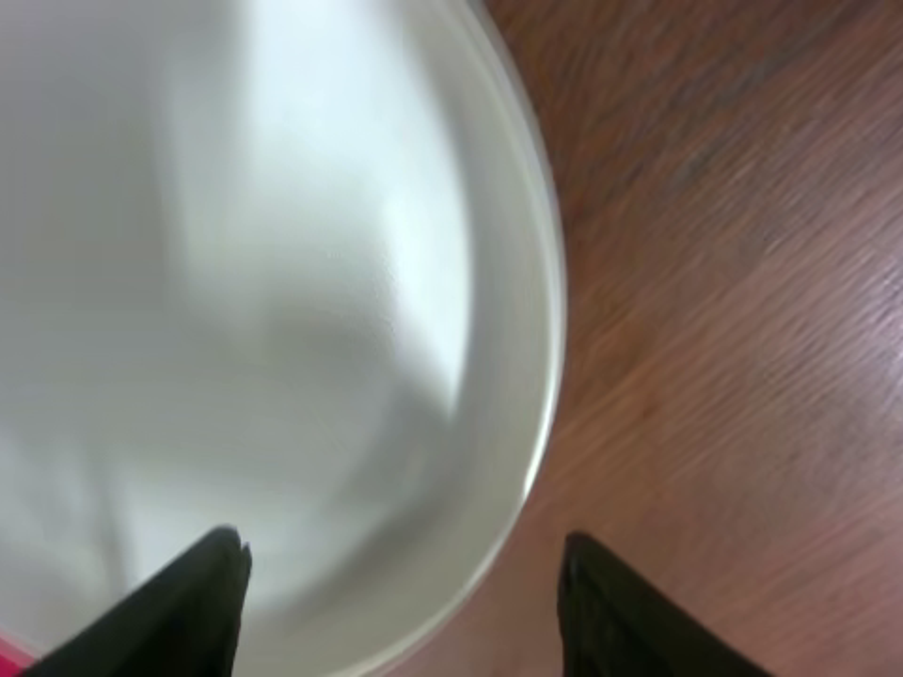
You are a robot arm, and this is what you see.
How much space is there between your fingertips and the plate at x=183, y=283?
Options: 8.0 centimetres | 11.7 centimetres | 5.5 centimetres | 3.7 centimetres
8.0 centimetres
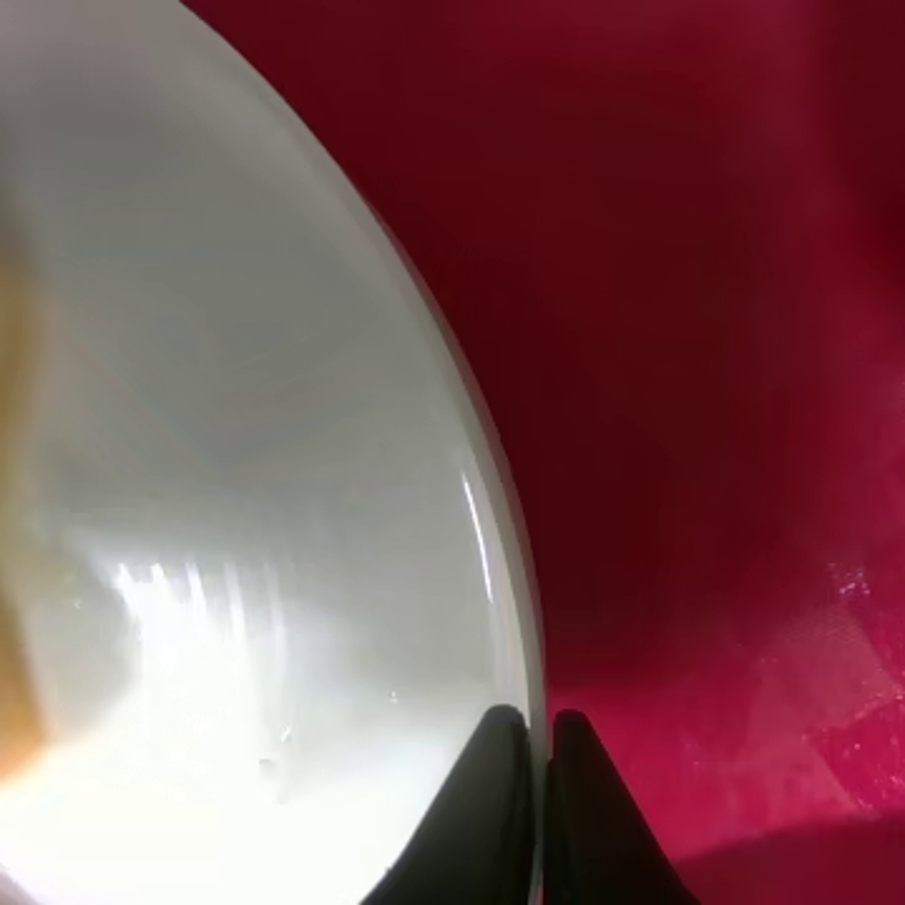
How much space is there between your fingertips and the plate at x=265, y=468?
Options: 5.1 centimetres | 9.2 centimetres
5.1 centimetres
